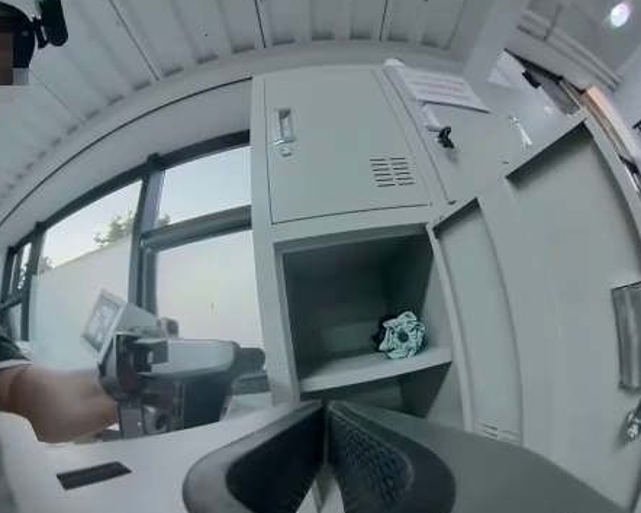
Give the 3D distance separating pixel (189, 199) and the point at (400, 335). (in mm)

1469 millimeters

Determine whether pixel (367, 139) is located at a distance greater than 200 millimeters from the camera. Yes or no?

Yes

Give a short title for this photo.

Gripper facing a set of lockers

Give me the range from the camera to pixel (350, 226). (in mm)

329 millimeters

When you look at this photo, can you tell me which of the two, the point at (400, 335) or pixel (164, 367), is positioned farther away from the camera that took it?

The point at (400, 335)

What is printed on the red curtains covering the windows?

There are no red curtains on the windows, which are dark-framed with pale panes.

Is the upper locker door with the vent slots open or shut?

Shut

